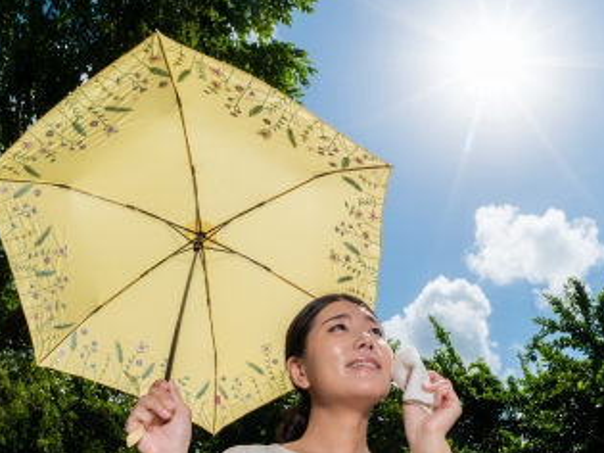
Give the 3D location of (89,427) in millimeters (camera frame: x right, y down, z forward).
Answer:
(-4282, 4068, 18157)

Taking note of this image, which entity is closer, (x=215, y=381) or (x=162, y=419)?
(x=162, y=419)

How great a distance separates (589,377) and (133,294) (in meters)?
12.3

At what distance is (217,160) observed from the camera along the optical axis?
249 cm

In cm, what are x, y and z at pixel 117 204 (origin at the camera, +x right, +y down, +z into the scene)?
(-51, -6, 256)

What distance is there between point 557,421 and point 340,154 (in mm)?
11837

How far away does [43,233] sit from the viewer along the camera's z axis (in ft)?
8.47

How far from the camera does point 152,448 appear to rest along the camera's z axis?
1727mm

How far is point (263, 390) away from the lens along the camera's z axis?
247cm

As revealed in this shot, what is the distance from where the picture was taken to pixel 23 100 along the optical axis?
970 centimetres

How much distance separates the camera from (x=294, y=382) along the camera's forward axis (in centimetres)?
222

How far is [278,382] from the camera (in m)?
2.46

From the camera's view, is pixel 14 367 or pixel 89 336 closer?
pixel 89 336

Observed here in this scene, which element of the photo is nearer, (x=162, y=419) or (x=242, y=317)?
(x=162, y=419)

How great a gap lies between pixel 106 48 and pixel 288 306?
302 inches

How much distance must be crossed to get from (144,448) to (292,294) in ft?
2.74

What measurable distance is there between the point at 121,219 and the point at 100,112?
0.98 feet

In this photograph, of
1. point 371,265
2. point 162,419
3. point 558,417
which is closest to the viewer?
point 162,419

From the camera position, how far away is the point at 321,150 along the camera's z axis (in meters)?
2.47

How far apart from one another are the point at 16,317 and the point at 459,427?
861cm

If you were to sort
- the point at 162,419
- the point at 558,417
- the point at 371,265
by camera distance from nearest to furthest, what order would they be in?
1. the point at 162,419
2. the point at 371,265
3. the point at 558,417

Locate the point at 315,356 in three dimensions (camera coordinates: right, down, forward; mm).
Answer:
(31, 302, 2050)

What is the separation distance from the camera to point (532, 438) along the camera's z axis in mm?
13642
